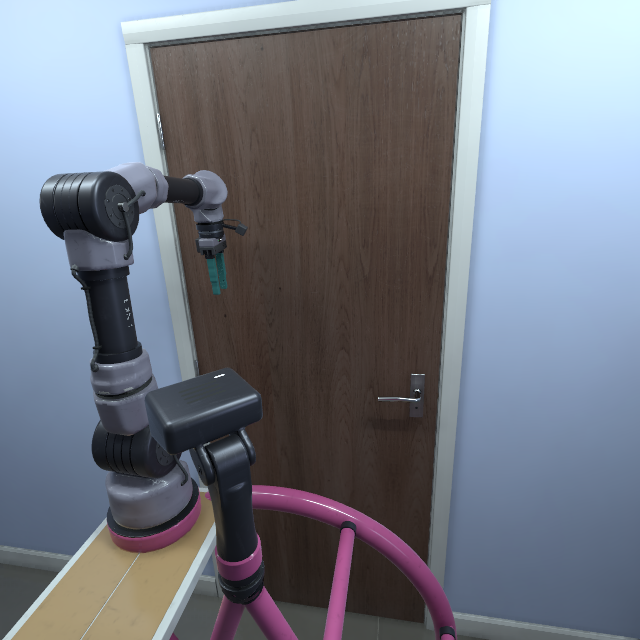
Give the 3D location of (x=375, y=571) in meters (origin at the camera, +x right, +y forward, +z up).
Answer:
(0.209, 1.551, -0.945)

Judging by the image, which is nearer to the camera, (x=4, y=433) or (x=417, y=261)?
(x=417, y=261)

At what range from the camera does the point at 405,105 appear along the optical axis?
3.337 ft

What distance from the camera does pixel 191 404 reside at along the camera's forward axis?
40.1 cm

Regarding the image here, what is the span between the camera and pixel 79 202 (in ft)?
1.987

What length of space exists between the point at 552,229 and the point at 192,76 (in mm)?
1013

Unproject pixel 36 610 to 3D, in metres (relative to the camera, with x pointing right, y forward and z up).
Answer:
(-0.469, 0.683, -0.481)

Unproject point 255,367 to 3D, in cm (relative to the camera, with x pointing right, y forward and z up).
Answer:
(-21.0, 134.7, -15.5)

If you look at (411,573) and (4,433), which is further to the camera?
(4,433)

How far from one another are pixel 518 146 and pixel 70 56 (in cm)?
120.2

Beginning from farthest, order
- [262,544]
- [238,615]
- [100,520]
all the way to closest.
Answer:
[100,520]
[262,544]
[238,615]

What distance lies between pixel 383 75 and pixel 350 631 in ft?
6.188

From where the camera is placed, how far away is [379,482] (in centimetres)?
141.1

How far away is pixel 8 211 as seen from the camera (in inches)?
51.86

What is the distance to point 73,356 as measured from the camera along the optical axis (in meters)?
1.466

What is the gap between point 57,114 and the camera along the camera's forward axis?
118.2cm

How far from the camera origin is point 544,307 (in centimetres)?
111.6

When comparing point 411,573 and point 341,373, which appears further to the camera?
point 341,373

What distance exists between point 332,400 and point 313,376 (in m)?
0.102

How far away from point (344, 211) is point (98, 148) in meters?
0.738

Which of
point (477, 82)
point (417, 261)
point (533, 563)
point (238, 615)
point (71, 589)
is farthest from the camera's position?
point (533, 563)

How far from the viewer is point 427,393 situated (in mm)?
1267

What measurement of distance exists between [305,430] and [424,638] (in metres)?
0.950
